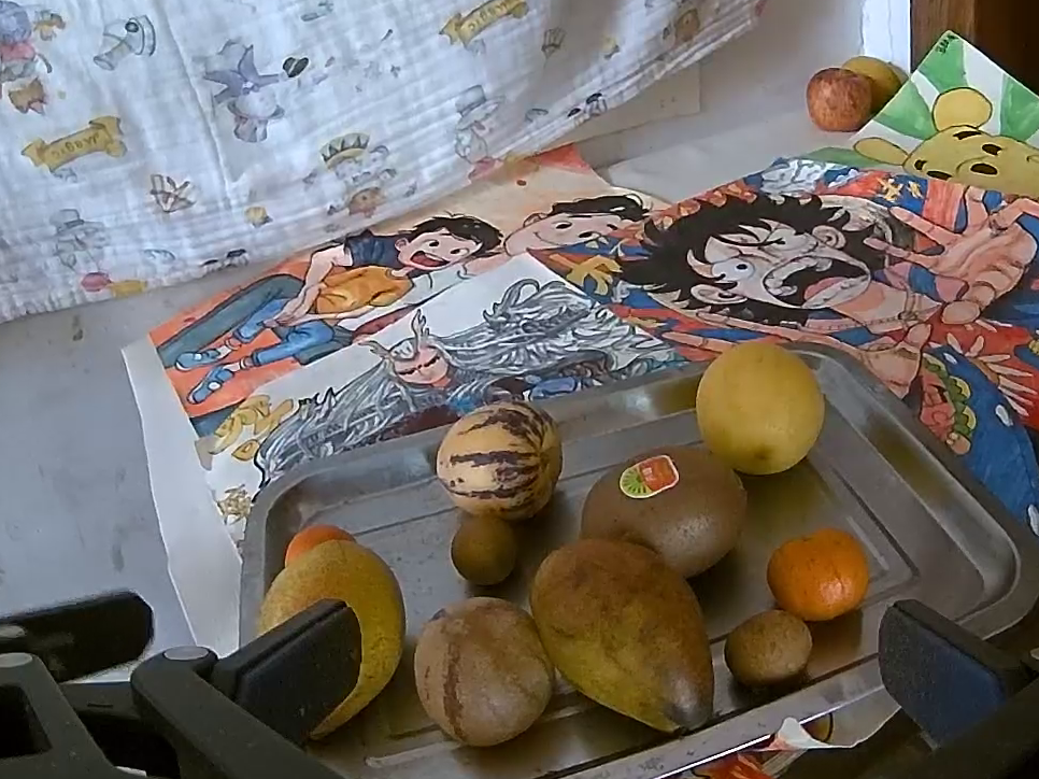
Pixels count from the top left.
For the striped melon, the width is 0.052 m.
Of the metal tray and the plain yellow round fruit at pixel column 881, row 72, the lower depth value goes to the metal tray.
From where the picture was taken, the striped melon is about 0.325 m away.
